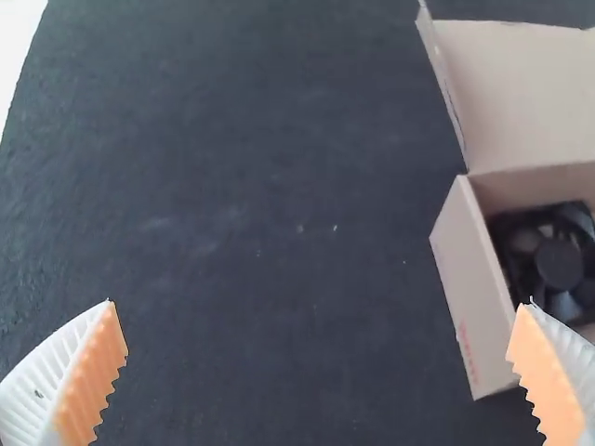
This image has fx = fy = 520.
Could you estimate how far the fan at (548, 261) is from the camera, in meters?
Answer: 0.341
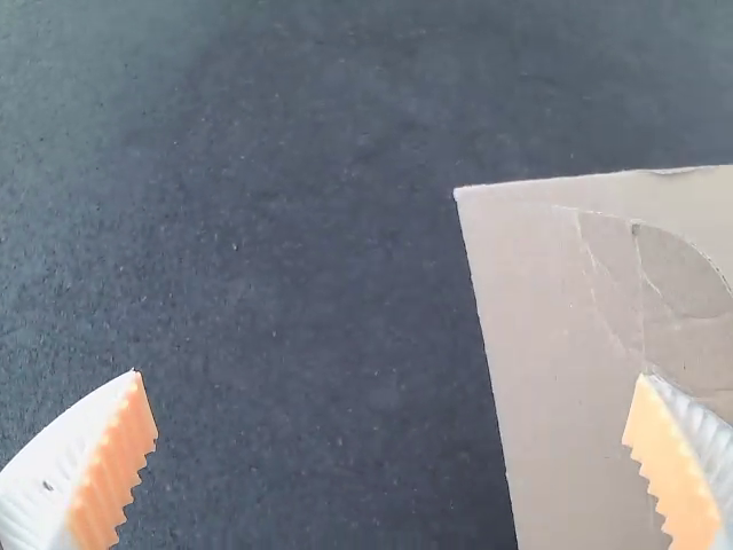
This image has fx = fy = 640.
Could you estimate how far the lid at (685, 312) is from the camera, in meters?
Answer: 0.187
